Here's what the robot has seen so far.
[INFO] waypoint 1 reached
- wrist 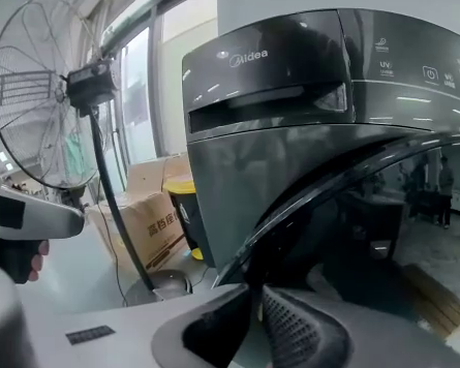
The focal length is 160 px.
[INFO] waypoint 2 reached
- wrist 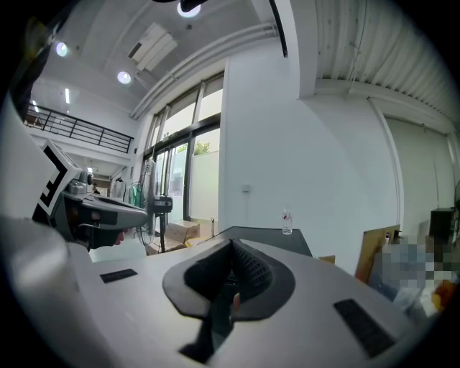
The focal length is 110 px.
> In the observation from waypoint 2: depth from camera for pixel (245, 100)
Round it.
1.52 m
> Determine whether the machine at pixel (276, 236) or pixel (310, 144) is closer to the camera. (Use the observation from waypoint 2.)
The machine at pixel (276, 236)
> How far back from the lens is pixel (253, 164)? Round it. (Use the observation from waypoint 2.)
1.33 m
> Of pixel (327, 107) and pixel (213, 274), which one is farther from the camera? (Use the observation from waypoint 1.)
Pixel (213, 274)
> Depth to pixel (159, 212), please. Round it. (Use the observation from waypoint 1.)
1.09 m
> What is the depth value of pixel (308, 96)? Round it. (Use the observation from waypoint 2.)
1.07 m
